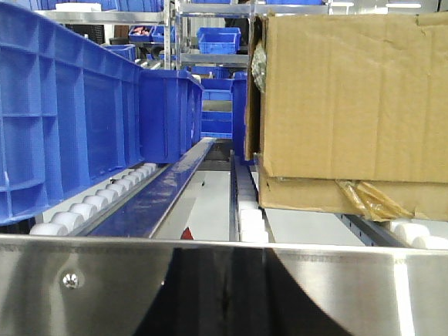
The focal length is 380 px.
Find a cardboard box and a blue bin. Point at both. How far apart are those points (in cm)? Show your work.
Cardboard box: pixel (364, 102), depth ≈ 36.1 cm
Blue bin: pixel (170, 92), depth ≈ 69.2 cm
Difference in the image plane ≈ 24.1 cm
Depth difference = 69.2 − 36.1 = 33.1 cm
Total distance = √(difference in the image plane² + depth difference²) = √(24.1² + 33.1²) = 40.9 cm
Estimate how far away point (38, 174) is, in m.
0.314
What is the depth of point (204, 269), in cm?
9.5
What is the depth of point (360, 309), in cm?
21.4
